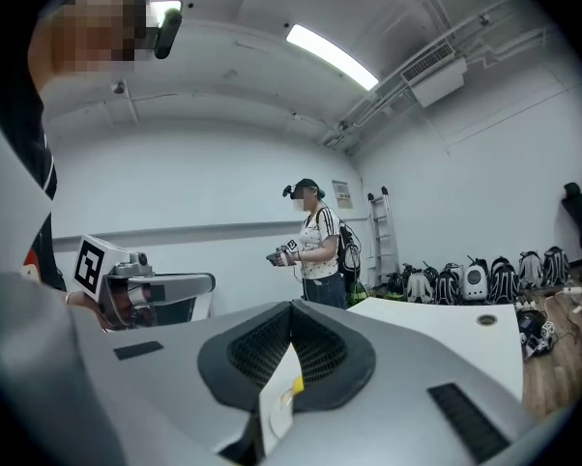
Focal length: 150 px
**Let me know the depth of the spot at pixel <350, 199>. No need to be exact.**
268 centimetres

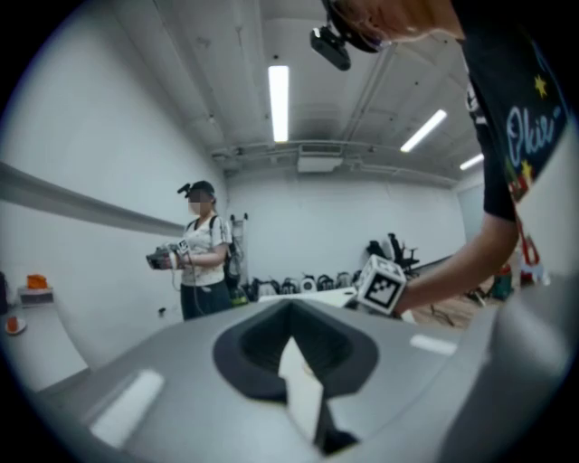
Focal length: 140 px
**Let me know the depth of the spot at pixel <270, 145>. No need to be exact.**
257 centimetres

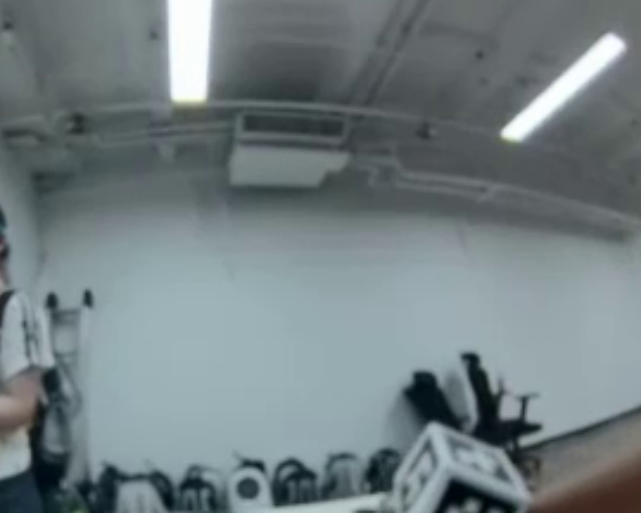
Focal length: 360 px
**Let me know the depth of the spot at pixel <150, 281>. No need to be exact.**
284 centimetres

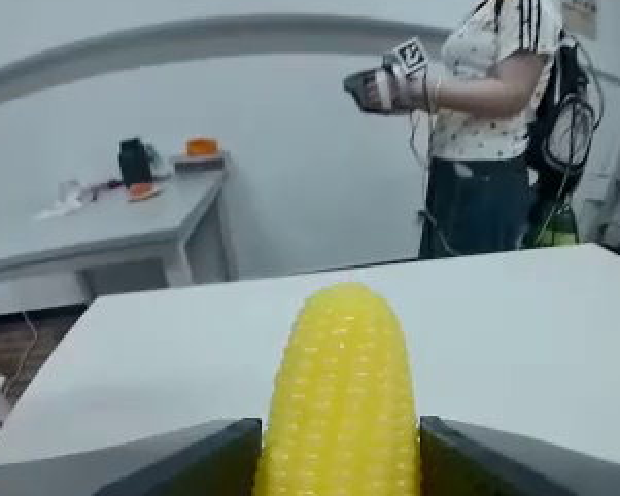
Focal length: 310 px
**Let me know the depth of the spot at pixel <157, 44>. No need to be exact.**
128 centimetres

